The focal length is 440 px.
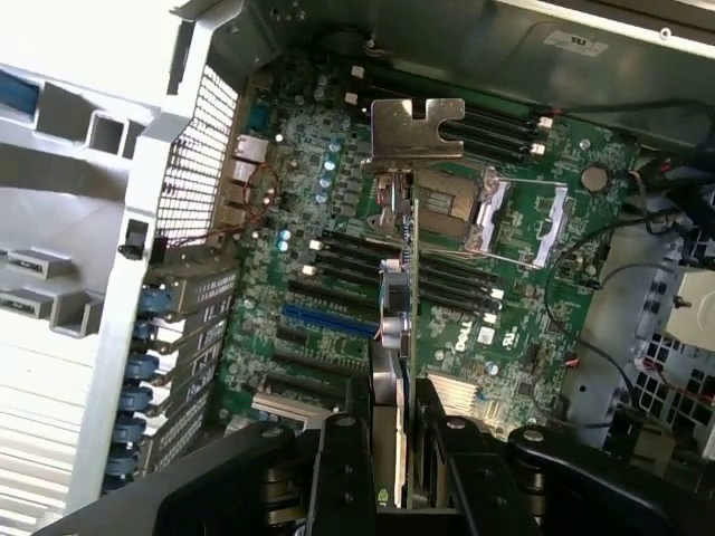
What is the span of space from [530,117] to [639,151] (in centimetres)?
9.5

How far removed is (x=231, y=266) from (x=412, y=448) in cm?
24.0

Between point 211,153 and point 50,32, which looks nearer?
point 211,153

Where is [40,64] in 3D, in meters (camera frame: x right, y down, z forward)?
(-0.273, -0.180, 0.375)

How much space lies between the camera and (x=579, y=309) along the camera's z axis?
356 mm

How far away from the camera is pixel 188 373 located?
1.004 ft

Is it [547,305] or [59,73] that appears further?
[59,73]

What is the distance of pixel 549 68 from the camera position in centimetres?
27.4

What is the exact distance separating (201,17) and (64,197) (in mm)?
249

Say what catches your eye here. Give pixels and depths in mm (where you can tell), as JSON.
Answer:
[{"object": "open CPU socket", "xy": [459, 207], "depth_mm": 350}, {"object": "gpu", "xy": [396, 325]}]

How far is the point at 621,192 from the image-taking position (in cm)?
34.6

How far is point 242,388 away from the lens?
14.81 inches

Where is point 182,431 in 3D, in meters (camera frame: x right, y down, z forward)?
(-0.128, 0.117, 0.322)

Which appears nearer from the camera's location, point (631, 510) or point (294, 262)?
point (631, 510)

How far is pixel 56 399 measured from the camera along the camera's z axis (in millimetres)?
406

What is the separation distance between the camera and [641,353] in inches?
14.39

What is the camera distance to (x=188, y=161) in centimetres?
26.1

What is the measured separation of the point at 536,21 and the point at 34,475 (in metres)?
0.55
